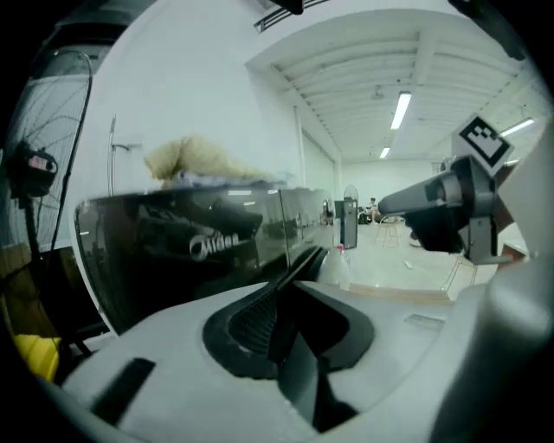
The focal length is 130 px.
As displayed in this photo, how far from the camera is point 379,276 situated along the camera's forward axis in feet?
4.794

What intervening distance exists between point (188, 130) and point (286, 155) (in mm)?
1214

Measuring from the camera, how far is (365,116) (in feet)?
6.862

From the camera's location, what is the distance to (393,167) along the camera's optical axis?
161.26 inches

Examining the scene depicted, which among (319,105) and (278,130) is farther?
(319,105)

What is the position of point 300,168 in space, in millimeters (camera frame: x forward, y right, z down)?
(1953, 315, -815)

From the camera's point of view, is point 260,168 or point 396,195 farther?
point 260,168

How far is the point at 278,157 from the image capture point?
146.3 centimetres

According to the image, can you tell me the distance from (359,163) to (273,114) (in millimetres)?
4997

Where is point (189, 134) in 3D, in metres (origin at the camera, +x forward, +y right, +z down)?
(0.641, -0.581, -0.545)

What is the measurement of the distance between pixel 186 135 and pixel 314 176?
9.155ft

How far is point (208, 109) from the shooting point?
2.315ft

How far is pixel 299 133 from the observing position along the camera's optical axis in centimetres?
188.2

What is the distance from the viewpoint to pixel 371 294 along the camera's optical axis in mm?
1112

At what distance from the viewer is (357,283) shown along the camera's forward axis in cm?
143.4

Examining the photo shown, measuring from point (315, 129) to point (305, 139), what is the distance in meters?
0.411

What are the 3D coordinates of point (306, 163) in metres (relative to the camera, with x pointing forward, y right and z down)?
(2.579, 0.548, -1.178)

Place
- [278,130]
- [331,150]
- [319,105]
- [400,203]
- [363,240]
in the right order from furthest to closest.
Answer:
[331,150]
[363,240]
[319,105]
[278,130]
[400,203]

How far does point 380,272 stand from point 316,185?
7.503ft

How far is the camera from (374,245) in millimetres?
2530

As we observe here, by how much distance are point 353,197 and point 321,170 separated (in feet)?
3.769

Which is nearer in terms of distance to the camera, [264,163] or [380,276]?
[264,163]

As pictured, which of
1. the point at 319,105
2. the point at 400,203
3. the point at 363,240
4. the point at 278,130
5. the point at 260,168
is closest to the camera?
the point at 400,203
